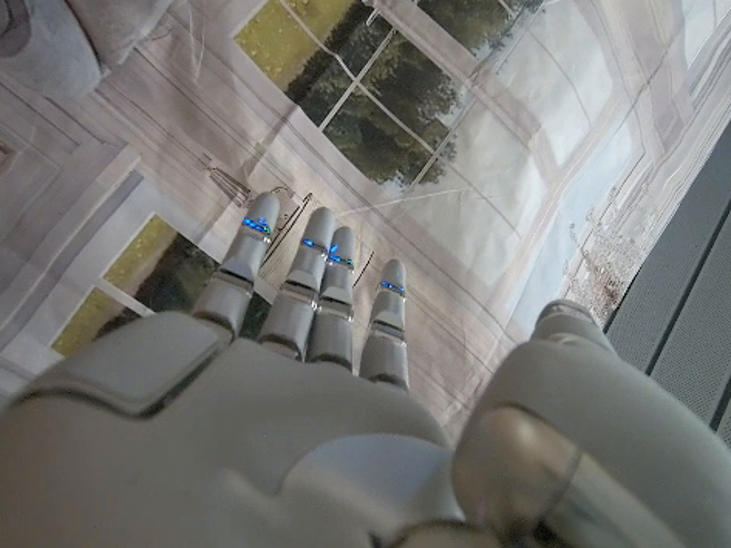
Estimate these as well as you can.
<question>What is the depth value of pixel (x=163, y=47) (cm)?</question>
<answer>36.1 cm or so.</answer>
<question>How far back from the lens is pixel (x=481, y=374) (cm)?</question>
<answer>The camera is 47.2 cm from pixel (x=481, y=374).</answer>
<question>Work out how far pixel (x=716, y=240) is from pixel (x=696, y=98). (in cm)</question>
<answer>approx 102.0 cm</answer>
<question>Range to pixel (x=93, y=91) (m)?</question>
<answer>Its depth is about 0.340 m.</answer>
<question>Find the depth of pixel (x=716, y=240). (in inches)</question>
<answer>About 53.6 in.</answer>
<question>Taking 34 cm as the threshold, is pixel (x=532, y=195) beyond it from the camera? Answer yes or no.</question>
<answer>Yes</answer>
